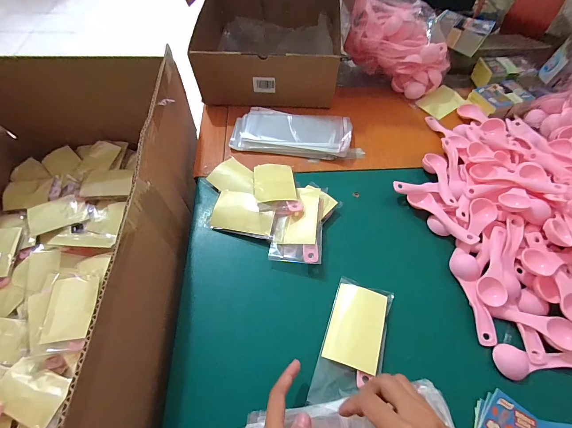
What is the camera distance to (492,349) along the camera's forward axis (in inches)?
13.13

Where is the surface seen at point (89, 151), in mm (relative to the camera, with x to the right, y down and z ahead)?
(-387, -123, 568)

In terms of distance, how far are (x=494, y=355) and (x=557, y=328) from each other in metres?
0.083

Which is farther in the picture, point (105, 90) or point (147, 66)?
point (105, 90)

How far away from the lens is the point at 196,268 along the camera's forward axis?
0.389 meters

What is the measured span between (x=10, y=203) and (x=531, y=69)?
103.3cm

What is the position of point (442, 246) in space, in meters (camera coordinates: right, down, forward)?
(0.221, 0.046, 0.406)

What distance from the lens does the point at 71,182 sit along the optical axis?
1.821 ft

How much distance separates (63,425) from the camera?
7.47 inches

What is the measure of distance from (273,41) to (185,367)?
0.671m

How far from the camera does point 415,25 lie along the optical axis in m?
0.542

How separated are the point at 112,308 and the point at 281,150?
0.348 metres

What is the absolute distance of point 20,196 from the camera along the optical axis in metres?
0.542

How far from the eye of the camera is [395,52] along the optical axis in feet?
1.761

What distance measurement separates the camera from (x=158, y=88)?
40.1 centimetres

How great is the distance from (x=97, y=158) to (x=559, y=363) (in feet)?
2.510

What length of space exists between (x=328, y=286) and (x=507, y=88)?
502 millimetres

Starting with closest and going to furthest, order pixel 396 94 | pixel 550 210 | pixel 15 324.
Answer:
1. pixel 550 210
2. pixel 15 324
3. pixel 396 94

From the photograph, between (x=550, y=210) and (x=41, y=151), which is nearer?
(x=550, y=210)

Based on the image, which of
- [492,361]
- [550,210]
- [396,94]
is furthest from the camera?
[396,94]

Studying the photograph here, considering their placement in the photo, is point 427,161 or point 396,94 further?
point 396,94

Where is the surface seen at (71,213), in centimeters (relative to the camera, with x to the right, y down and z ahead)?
(-39.5, 0.0, 53.1)

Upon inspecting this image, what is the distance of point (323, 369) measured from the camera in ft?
1.042
